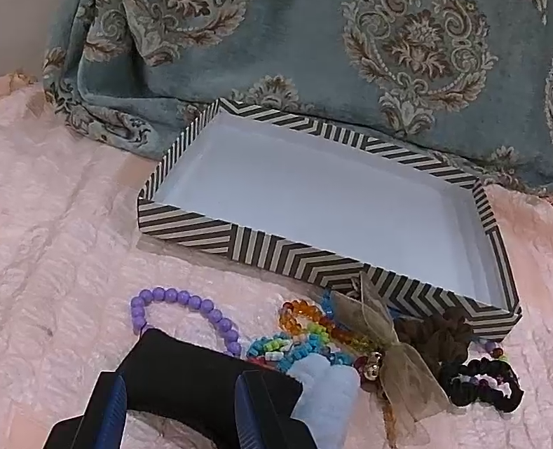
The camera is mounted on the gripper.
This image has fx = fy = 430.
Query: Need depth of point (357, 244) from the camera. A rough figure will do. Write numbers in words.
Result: Thirty-nine centimetres
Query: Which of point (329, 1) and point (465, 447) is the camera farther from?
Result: Point (329, 1)
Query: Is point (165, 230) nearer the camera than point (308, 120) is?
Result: Yes
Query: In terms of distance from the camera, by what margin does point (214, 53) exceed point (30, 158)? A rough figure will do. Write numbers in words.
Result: Ten centimetres
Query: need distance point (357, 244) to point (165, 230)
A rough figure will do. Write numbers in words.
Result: Seventeen centimetres
